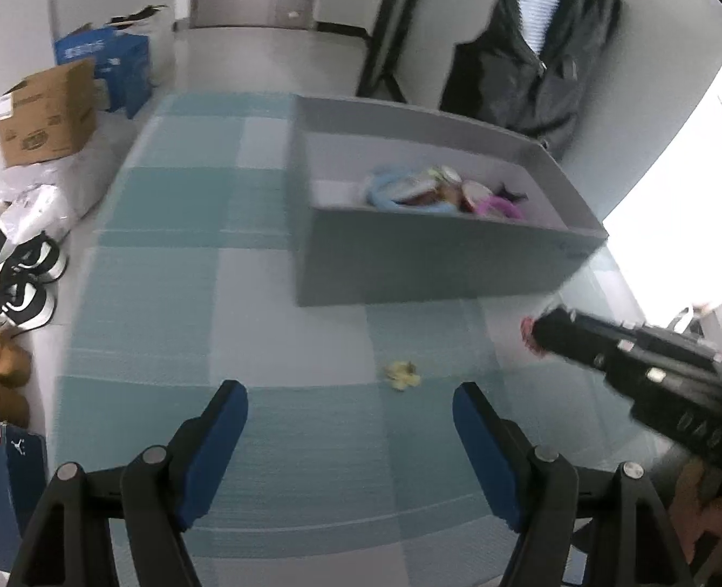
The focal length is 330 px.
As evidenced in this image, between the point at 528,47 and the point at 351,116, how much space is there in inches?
13.94

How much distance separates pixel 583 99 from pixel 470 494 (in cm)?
57.1

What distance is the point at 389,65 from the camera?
4.116ft

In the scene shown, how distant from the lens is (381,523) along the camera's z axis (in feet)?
0.363

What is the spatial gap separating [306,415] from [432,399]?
0.059m

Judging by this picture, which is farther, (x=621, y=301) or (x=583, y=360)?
(x=621, y=301)

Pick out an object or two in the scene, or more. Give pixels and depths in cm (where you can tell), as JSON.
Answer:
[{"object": "black jacket", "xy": [536, 60], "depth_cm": 33.1}, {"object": "blue carton", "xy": [102, 54]}, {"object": "cardboard box", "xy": [45, 119]}]

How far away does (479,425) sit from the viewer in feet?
0.287

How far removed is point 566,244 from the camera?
157 mm

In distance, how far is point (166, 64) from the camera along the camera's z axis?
3.202 ft

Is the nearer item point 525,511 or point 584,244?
point 525,511

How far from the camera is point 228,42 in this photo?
139.0cm

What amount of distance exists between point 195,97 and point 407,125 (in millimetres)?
207

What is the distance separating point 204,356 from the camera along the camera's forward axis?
0.429ft

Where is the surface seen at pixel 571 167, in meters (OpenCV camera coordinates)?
(0.350, -0.211, 0.442)

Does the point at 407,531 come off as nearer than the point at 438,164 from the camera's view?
Yes

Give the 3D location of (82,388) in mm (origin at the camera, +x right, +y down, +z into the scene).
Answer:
(-122, 41, 104)

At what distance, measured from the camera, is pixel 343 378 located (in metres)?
0.143
